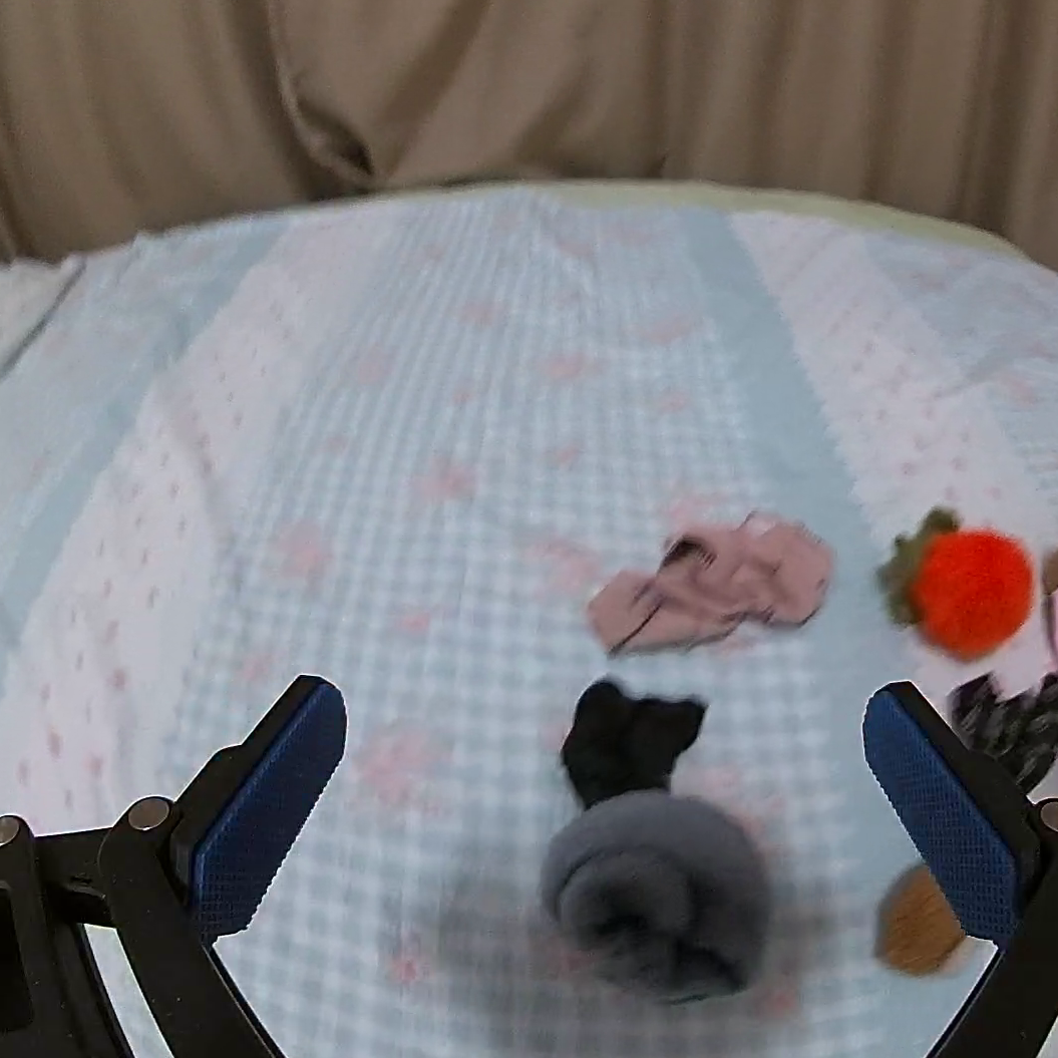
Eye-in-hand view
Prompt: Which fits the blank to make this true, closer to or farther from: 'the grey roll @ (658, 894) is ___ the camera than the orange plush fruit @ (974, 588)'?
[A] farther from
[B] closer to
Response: B

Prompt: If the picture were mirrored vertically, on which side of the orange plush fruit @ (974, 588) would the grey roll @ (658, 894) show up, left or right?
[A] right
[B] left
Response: B

